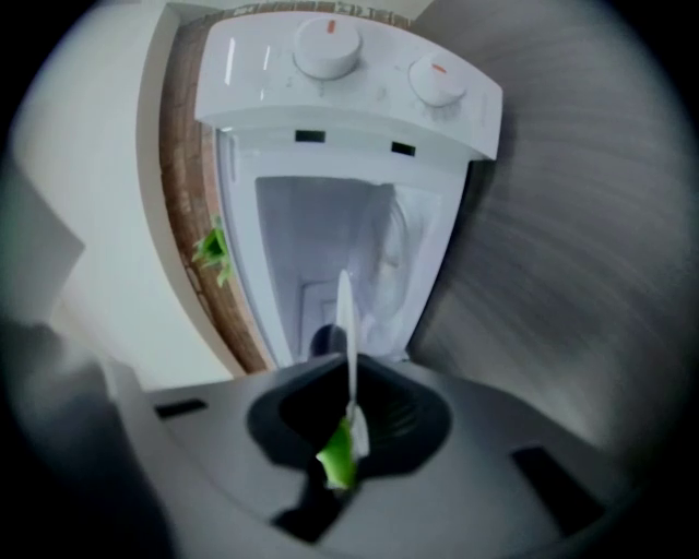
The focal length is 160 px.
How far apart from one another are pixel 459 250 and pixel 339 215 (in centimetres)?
28.5

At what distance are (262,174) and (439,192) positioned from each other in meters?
0.166

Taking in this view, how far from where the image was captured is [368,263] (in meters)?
0.369

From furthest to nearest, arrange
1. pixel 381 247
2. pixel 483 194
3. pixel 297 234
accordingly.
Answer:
pixel 297 234
pixel 381 247
pixel 483 194

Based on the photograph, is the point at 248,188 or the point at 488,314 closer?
the point at 248,188

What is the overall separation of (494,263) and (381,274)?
0.622ft

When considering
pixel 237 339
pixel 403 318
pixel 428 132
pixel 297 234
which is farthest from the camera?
pixel 237 339

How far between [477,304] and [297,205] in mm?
373

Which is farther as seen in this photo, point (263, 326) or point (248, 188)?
point (263, 326)

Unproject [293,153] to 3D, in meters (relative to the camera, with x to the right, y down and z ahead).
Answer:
(-0.046, -0.095, 0.105)

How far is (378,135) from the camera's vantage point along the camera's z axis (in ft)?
0.362

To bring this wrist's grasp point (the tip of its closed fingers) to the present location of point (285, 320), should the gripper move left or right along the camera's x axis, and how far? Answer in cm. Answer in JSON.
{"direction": "left", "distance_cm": 8.4}

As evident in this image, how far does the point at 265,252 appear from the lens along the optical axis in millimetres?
144

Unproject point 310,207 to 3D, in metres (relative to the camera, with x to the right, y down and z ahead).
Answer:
(-0.095, -0.156, 0.354)

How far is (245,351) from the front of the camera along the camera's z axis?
77.0 cm

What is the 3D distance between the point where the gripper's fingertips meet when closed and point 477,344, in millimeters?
161

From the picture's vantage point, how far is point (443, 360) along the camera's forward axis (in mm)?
208

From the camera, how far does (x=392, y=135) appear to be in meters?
0.111

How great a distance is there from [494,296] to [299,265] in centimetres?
40.4

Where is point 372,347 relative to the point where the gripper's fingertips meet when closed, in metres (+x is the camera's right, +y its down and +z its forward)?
(0.047, 0.085, 0.195)

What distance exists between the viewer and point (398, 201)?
0.763ft

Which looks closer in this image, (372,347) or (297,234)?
(372,347)

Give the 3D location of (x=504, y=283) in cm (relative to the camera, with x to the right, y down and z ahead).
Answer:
(14.6, 0.7, 12.6)

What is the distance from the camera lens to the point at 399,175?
13.3 centimetres

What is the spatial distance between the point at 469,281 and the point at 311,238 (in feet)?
1.123

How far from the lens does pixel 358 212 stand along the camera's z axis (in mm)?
389

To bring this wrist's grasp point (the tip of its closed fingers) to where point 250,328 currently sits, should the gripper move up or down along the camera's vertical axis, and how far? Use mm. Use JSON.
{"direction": "down", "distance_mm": 192}
